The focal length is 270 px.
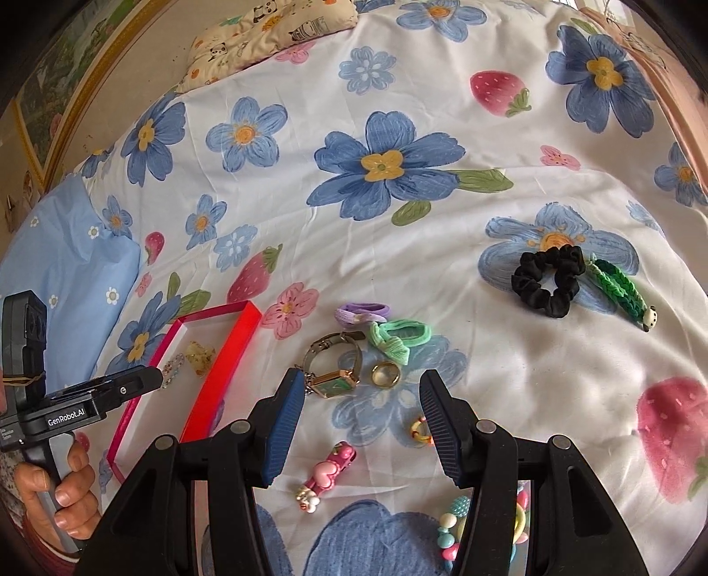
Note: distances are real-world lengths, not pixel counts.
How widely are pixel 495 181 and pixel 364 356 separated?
29.8 cm

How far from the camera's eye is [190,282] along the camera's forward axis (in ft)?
1.59

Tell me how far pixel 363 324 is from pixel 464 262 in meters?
0.11

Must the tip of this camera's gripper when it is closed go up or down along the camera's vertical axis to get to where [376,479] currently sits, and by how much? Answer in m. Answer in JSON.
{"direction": "down", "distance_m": 0.080}

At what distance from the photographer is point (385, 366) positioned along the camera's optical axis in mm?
216

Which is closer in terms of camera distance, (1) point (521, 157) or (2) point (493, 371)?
(2) point (493, 371)

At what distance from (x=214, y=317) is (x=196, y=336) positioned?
0.05 meters

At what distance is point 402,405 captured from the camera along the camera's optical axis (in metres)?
0.19

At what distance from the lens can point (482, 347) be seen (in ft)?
0.62

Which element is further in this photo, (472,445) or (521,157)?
(521,157)

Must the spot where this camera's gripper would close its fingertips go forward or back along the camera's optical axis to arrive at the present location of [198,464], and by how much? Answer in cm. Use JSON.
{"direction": "back", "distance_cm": 7.0}

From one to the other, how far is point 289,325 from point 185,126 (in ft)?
1.72

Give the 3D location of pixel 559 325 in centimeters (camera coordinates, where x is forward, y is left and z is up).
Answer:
(16.6, -15.3, -1.7)

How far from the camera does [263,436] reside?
0.07 metres

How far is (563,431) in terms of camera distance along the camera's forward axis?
0.402 ft

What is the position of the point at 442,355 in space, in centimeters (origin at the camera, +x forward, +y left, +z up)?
(20.0, -6.4, -4.0)

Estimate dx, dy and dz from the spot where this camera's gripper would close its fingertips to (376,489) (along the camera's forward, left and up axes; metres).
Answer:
(0.018, -0.010, -0.085)

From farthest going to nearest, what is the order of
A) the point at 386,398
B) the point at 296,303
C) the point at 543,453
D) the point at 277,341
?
the point at 296,303 > the point at 277,341 > the point at 386,398 > the point at 543,453

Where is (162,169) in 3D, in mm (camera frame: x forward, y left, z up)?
(470, 475, 325)

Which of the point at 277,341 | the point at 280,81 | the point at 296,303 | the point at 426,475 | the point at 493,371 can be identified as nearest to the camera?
the point at 426,475

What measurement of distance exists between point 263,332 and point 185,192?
0.48m

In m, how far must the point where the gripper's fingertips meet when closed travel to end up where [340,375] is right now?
0.08

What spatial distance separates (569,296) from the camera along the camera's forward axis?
0.17 m

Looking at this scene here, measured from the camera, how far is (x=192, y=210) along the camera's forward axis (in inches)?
21.49

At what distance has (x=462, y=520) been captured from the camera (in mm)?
110

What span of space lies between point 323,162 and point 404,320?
0.39 metres
